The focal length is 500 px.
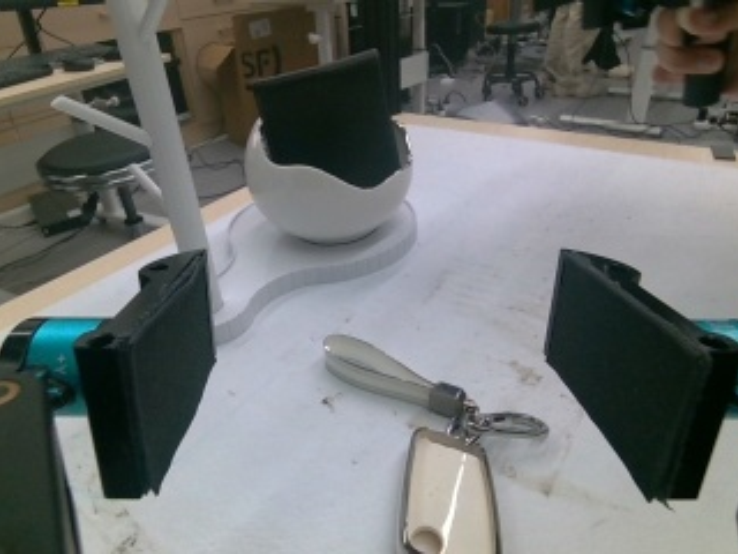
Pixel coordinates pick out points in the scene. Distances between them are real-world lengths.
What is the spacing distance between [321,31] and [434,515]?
2.291 m

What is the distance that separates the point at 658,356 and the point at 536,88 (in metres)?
3.721

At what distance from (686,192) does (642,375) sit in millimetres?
496

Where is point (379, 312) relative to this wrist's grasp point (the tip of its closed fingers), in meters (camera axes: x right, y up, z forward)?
(0.004, -0.017, 0.236)

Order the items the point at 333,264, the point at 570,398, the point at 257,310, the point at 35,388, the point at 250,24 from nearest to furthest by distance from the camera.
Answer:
the point at 35,388, the point at 570,398, the point at 257,310, the point at 333,264, the point at 250,24

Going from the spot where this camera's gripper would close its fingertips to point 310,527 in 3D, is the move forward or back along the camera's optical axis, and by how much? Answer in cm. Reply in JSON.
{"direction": "forward", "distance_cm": 10.6}

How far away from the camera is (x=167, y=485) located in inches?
9.41

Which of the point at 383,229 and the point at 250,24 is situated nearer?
the point at 383,229

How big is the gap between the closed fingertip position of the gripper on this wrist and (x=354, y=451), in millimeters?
162

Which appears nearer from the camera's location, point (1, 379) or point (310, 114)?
point (1, 379)

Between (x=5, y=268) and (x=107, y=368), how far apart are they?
208.3 cm

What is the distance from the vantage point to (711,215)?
17.81 inches

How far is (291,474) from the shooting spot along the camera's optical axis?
0.243 meters

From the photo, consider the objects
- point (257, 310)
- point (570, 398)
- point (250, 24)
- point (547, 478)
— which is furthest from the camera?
point (250, 24)

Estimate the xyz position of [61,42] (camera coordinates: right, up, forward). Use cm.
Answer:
(-131.7, 100.2, 204.4)

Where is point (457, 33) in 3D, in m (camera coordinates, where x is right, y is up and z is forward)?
(0.707, 1.958, 4.064)

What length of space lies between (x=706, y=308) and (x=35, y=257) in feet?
6.750

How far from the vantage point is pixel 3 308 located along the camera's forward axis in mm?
390

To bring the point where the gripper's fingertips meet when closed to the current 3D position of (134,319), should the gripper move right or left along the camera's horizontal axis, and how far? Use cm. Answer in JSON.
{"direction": "left", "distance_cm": 3.7}

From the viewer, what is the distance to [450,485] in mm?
221

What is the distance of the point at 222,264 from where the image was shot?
39.3 centimetres

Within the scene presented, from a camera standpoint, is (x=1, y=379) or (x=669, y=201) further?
(x=669, y=201)

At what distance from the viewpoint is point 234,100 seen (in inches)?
101.65

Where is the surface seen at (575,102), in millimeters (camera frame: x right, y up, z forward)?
(1271, 1079, 3173)

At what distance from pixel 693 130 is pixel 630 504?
3.023 metres

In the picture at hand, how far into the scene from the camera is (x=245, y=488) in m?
0.237

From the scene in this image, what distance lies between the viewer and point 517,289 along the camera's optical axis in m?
0.367
